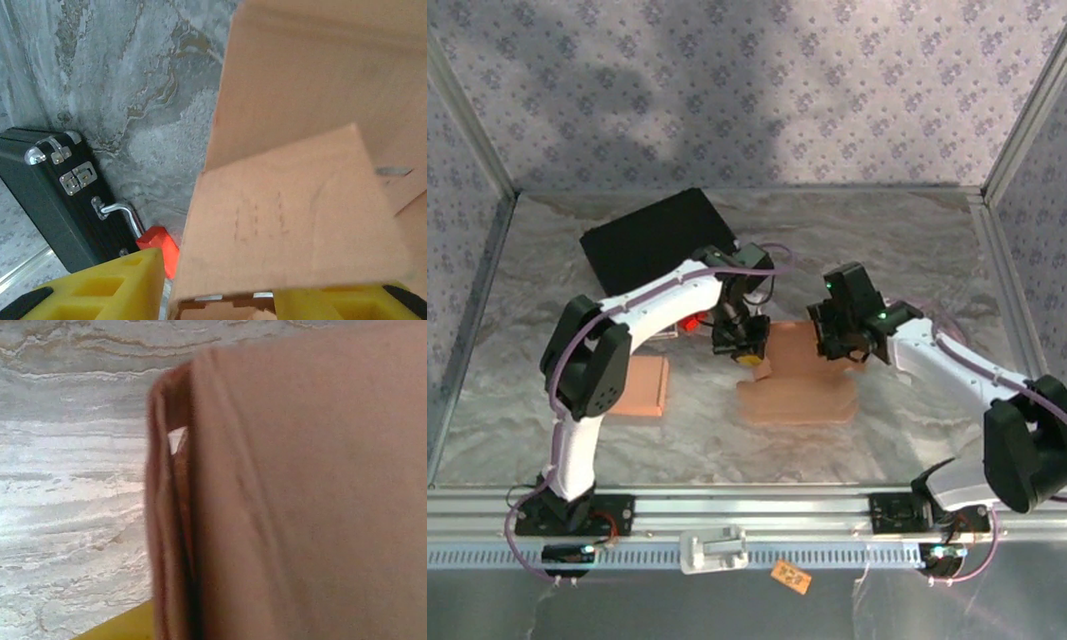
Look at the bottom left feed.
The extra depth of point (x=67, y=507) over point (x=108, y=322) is 3 centimeters.
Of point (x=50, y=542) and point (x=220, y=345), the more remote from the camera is point (x=50, y=542).
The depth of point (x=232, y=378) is 13 centimeters.
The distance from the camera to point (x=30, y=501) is 14 centimeters.
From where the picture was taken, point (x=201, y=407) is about 13 centimeters away.
